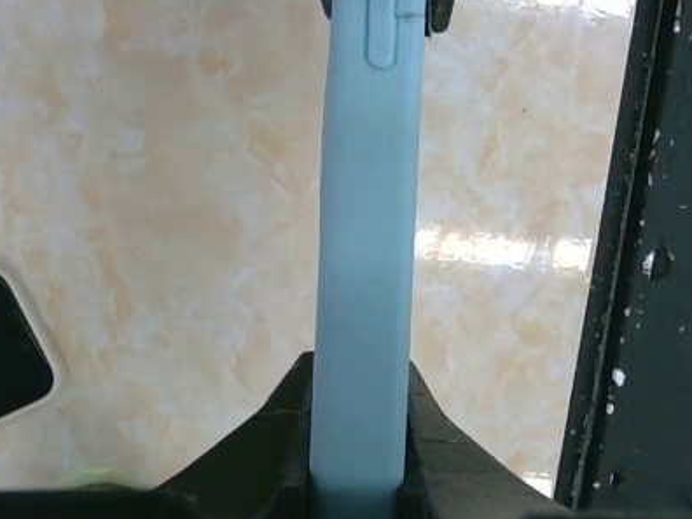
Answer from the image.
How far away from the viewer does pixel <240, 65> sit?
Close to 0.339 m.

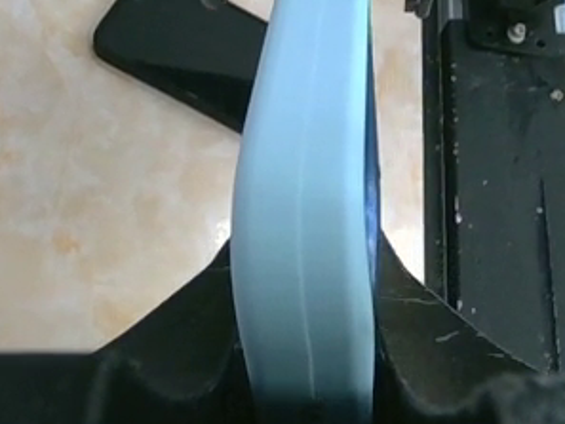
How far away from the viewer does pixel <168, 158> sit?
Close to 0.438 m.

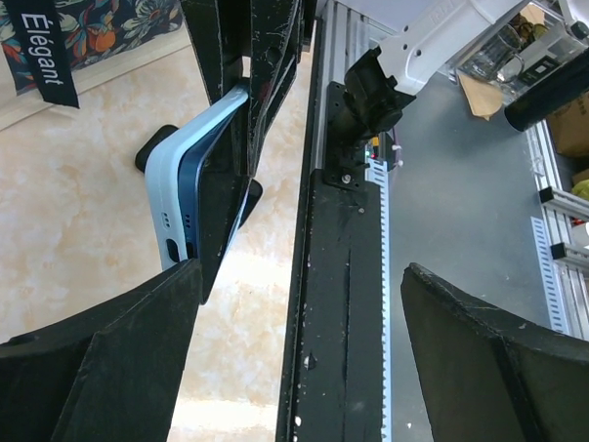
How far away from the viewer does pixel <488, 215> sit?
Close to 0.689 m.

